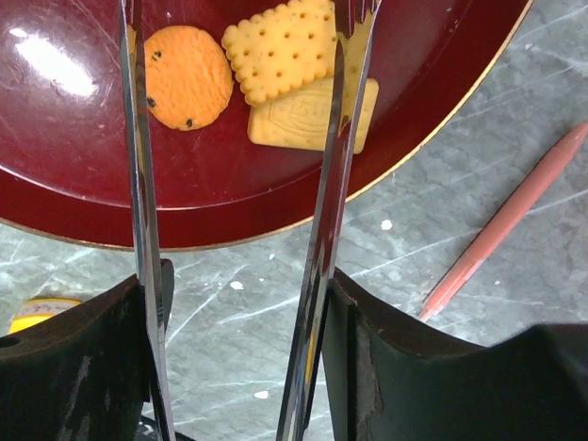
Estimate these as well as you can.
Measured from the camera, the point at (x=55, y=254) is 214 mm away.
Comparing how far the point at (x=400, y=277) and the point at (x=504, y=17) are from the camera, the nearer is the point at (x=504, y=17).
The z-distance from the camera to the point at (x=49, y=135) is 178 mm.
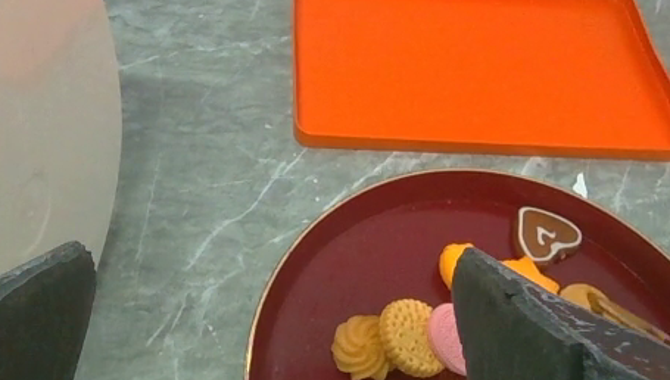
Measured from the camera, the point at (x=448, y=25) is 576 mm away.
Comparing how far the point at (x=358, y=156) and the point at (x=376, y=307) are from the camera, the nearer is the point at (x=376, y=307).
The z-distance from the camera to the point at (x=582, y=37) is 587 mm.
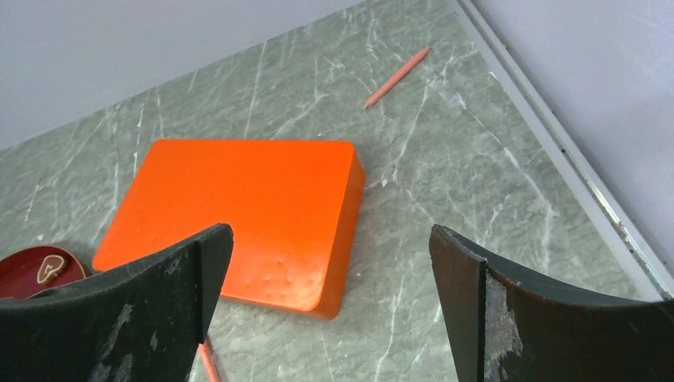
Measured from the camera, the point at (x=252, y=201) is 414 mm away.
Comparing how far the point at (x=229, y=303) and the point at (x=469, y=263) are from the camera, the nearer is the point at (x=469, y=263).
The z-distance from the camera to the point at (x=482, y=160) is 431 mm.
